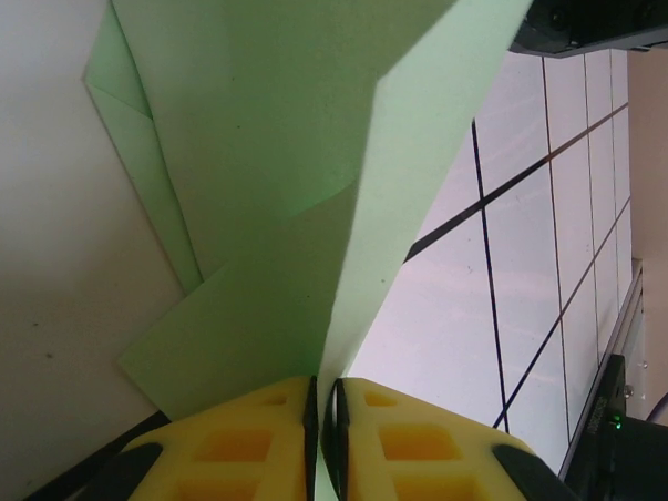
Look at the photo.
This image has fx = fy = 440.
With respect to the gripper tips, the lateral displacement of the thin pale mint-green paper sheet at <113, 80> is 3.5 cm to the left.
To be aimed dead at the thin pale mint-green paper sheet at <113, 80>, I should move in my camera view up.
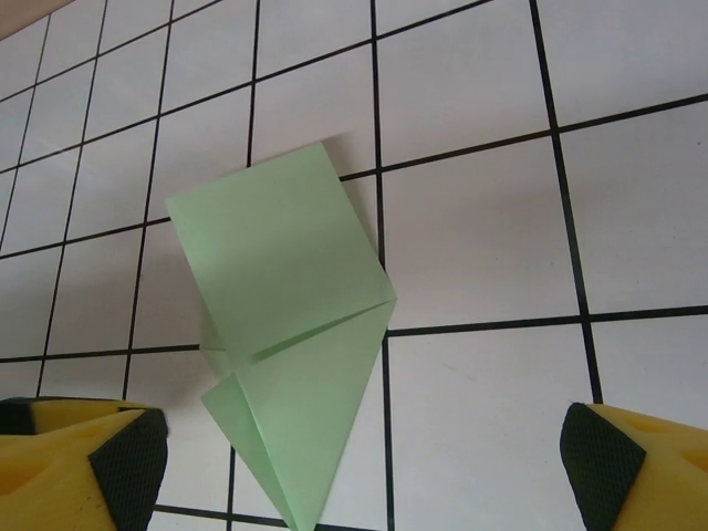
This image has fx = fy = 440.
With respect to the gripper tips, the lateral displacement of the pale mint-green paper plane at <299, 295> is 3.2 cm to the left.
